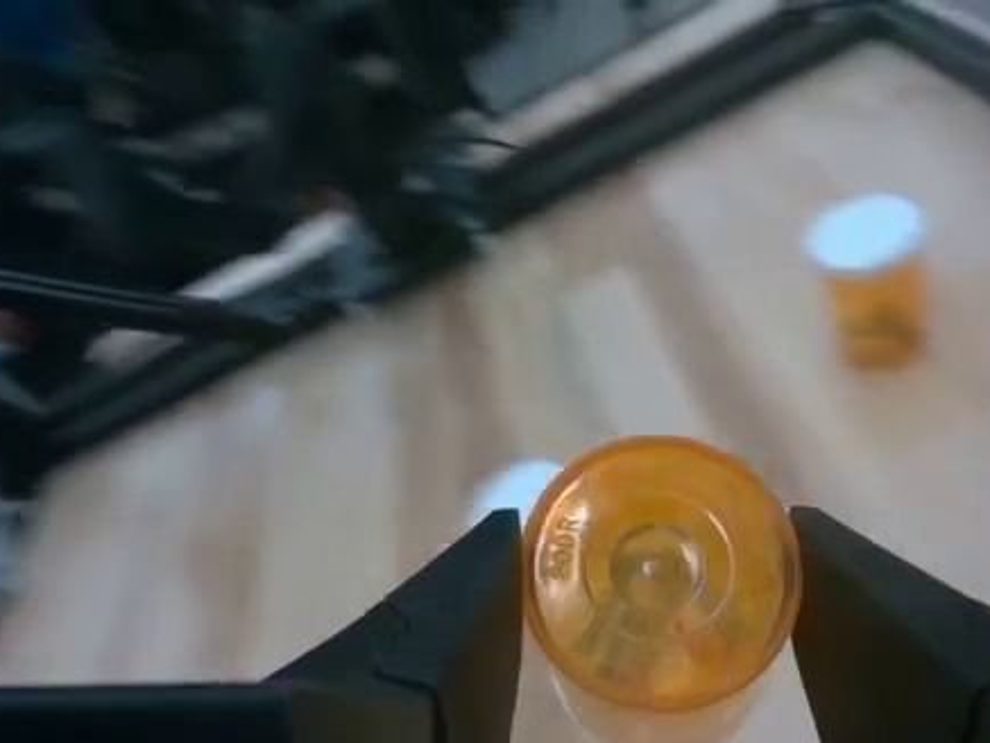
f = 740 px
Let's figure out how wide the white cap at x=866, y=234 is. No need to be exact.
About 4 centimetres
Where along the depth axis is the white cap at x=866, y=234, counting from the camera? No need to be exact.
About 30 centimetres
